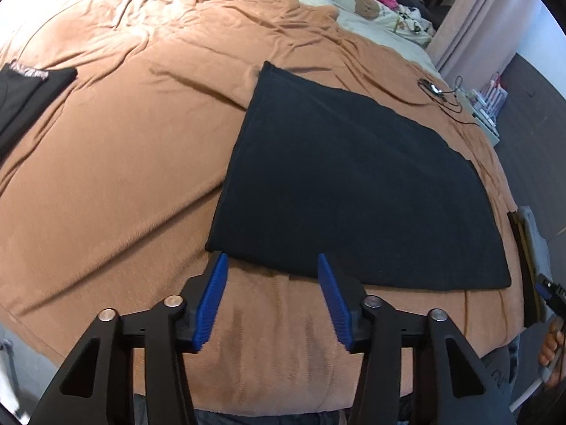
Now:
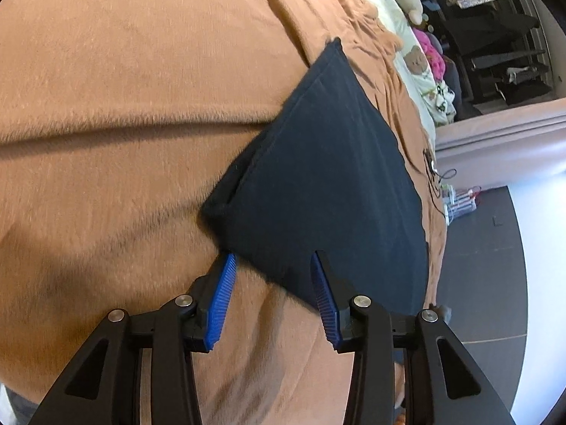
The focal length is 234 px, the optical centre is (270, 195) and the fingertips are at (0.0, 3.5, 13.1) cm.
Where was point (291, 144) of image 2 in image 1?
[247, 184]
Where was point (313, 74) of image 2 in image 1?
[248, 118]
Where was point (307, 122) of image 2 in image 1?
[256, 159]
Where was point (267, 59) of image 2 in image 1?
[211, 135]
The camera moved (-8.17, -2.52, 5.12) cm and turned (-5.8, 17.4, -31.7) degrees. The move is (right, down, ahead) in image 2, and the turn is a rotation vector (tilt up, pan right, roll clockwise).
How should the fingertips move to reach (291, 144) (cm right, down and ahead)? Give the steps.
Same point in image 1: (247, 184)
Lens distortion: small
Without the rotation = (247, 184) rotated by (5.8, -17.4, 31.7) degrees = (191, 128)
Shift in x = 191 − 291 = -100 px
Pixels from centre = 191 − 270 = -79 px
Depth = (focal length × move right − pixels from centre × move ahead) / shift = (234 × (-8.17) − (-79) × 5.12) / (-100) = (-1911.78 − (-404.48)) / (-100) = -1507.3 / (-100) = 15.1 cm
Right of the camera = (x − centre x) × depth / focal length = (291 − 270) × 15.1 / 234 = 1.4 cm
Down from the camera = (y − centre y) × depth / focal length = (144 − 195) × 15.1 / 234 = -3.3 cm
From the fingertips = (right, down, depth) − fingertips = (1.4, -3.3, 15.1) − (0.0, 3.5, 13.1) = (1.4, -6.8, 2.0) cm
Would closing now pinch that exact spot? no
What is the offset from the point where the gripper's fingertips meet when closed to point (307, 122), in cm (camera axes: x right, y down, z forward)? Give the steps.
Same point in image 1: (256, 159)
Lens distortion: small
Without the rotation = (256, 159) rotated by (5.8, -17.4, 31.7) degrees = (214, 110)
Shift in x = 214 − 307 = -93 px
Pixels from centre = 214 − 270 = -56 px
Depth = (focal length × move right − pixels from centre × move ahead) / shift = (234 × (-8.17) − (-56) × 5.12) / (-93) = (-1911.78 − (-286.72)) / (-93) = -1625.06 / (-93) = 17.5 cm
Right of the camera ≈ 2.9 cm
Down from the camera ≈ -5.6 cm
From the fingertips = (right, down, depth) − fingertips = (2.9, -5.6, 17.5) − (0.0, 3.5, 13.1) = (2.9, -9.1, 4.4) cm
Would closing now pinch that exact spot? no
